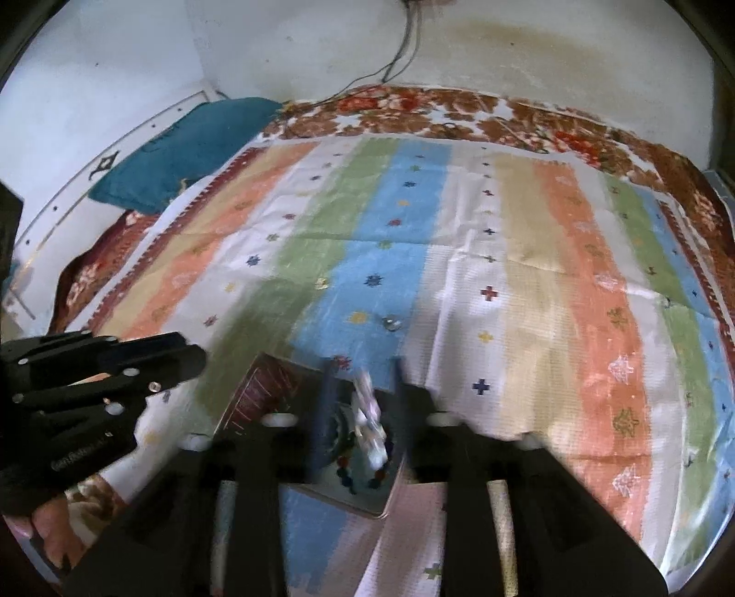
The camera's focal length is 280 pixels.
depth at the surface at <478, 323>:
11.2 in.
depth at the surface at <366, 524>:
7.0 in.
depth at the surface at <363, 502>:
7.6 in.
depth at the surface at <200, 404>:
10.0 in.
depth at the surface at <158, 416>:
9.6 in.
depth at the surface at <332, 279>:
14.1 in.
